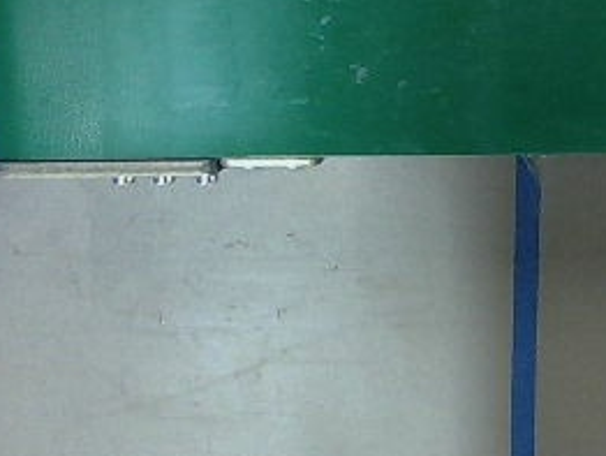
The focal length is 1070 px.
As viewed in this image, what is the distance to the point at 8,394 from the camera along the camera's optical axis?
0.478 metres

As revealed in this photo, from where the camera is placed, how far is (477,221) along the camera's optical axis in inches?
17.01

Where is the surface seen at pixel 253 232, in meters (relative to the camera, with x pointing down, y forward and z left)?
(0.002, 0.447, 0.020)

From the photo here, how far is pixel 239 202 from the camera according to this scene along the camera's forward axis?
445mm

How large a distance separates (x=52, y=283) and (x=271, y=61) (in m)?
0.160

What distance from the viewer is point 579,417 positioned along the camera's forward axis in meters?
0.445

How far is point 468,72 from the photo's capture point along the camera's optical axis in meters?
0.349

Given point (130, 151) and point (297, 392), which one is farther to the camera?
point (297, 392)

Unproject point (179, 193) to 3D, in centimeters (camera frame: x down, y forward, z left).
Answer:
(-1.4, 44.7, 4.9)

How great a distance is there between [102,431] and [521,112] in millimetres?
235

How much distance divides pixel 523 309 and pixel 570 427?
5.5 cm

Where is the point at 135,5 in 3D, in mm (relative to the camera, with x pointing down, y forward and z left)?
(-73, 361, 55)

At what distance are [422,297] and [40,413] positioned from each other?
16.9 cm

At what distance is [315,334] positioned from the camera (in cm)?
45.3

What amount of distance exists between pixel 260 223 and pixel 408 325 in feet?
0.243

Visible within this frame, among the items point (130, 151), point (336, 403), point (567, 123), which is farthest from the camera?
point (336, 403)

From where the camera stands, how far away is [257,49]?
35.8 centimetres

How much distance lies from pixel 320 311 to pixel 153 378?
76 millimetres

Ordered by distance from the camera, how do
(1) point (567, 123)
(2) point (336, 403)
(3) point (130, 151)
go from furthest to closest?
1. (2) point (336, 403)
2. (3) point (130, 151)
3. (1) point (567, 123)

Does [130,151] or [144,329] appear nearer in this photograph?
[130,151]

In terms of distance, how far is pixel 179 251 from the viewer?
0.453m

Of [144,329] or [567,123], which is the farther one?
[144,329]

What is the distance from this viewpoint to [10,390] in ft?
1.566
